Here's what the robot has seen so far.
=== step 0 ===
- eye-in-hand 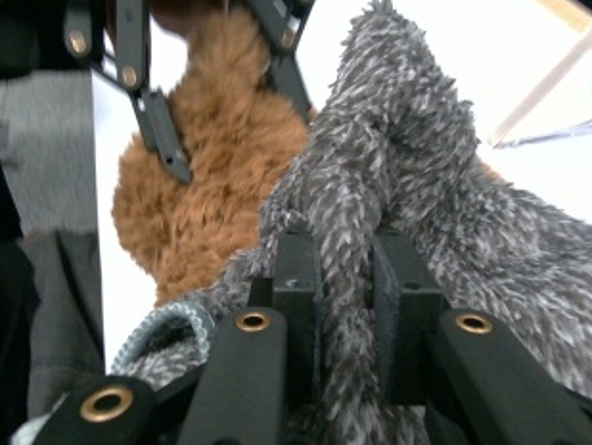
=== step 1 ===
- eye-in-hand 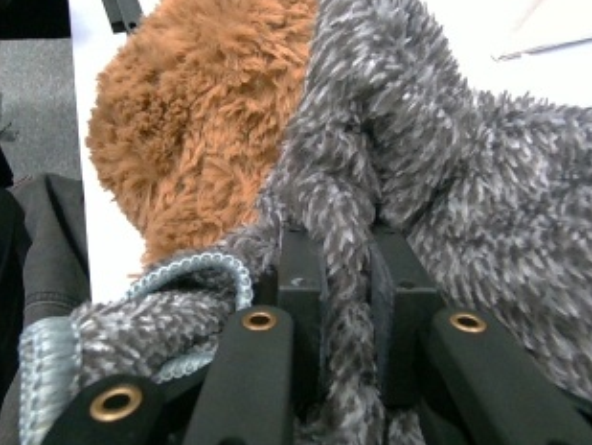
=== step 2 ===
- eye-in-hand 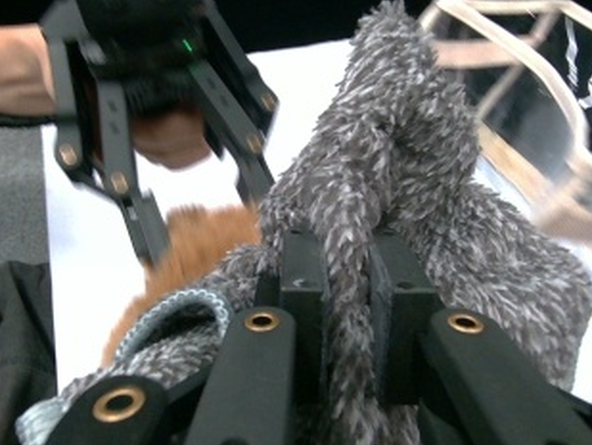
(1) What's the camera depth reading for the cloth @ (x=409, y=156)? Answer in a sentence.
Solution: From the viewpoint of this photo, the cloth @ (x=409, y=156) is 10.7 cm away.
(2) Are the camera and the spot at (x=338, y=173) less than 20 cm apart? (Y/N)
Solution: Y
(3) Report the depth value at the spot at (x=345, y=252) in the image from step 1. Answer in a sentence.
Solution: The spot at (x=345, y=252) in the image from step 1 lies at roughly 9.0 cm from the camera.
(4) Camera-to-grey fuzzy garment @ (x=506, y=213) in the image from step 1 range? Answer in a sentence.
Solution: The camera is separated from the grey fuzzy garment @ (x=506, y=213) in the image from step 1 by 10.2 cm.
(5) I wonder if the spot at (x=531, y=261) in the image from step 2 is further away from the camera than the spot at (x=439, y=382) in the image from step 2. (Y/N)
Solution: Y
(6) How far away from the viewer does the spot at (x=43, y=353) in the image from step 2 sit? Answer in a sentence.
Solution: The z-distance from the camera to the spot at (x=43, y=353) in the image from step 2 is 42.5 cm.
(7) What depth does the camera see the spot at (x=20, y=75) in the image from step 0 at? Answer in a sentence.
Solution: Measured from the camera, the spot at (x=20, y=75) in the image from step 0 is 36.1 cm away.
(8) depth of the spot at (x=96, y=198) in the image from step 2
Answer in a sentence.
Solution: The distance from the camera to the spot at (x=96, y=198) in the image from step 2 is 43.8 cm.
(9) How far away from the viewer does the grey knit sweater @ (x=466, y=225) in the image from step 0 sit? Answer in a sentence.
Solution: The grey knit sweater @ (x=466, y=225) in the image from step 0 has a depth from the camera of 11.0 cm.
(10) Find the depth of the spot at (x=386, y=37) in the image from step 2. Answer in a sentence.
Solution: The spot at (x=386, y=37) in the image from step 2 appears at a camera distance of 10.6 cm.
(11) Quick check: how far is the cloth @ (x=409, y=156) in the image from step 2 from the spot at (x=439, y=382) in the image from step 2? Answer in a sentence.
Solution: The estimated distance from the spot at (x=439, y=382) in the image from step 2 to the cloth @ (x=409, y=156) in the image from step 2 is 5.9 cm.
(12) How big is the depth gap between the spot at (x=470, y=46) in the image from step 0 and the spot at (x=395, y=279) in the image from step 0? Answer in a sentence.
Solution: Taking the spot at (x=395, y=279) in the image from step 0 as the reference, the spot at (x=470, y=46) in the image from step 0 is farther away by 36.1 cm.
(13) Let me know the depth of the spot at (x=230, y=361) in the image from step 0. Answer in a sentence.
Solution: In camera coordinates, the spot at (x=230, y=361) in the image from step 0 has a depth of 6.0 cm.
